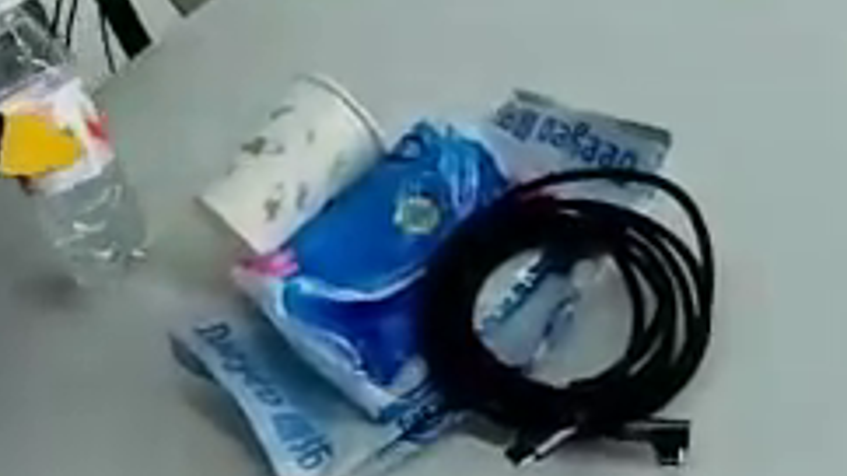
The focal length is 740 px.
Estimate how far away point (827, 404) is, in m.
0.223
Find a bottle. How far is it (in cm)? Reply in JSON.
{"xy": [82, 201], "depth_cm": 33.9}
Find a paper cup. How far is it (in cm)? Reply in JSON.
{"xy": [316, 138], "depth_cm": 33.1}
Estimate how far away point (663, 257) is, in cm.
27.4
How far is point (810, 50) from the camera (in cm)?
37.6
